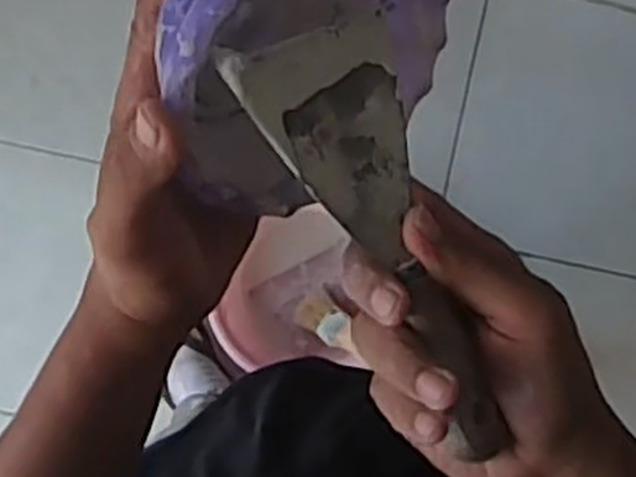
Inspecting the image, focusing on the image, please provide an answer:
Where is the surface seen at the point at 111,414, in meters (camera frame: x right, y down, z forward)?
(-0.088, 0.076, 0.406)

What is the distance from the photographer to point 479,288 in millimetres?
342

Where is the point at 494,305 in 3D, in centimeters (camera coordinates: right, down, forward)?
(6.6, 2.5, 34.0)

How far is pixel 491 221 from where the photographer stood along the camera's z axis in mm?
1436

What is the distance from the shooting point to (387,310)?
1.092 ft

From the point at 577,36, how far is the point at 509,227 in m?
0.315

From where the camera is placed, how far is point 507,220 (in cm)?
144.0

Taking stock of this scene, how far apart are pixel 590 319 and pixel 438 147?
36.8 cm

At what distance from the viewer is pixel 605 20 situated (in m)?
1.393

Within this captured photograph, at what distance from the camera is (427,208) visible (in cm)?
35.4

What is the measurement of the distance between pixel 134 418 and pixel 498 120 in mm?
1106

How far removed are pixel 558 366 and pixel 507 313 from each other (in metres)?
0.029

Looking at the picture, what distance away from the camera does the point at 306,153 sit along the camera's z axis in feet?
1.088

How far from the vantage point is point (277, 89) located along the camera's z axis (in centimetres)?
32.6

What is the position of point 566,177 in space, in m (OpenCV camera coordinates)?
(0.393, -0.097, 1.439)

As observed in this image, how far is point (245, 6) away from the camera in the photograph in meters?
0.368

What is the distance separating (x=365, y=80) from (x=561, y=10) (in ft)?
3.768

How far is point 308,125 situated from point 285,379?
280 millimetres
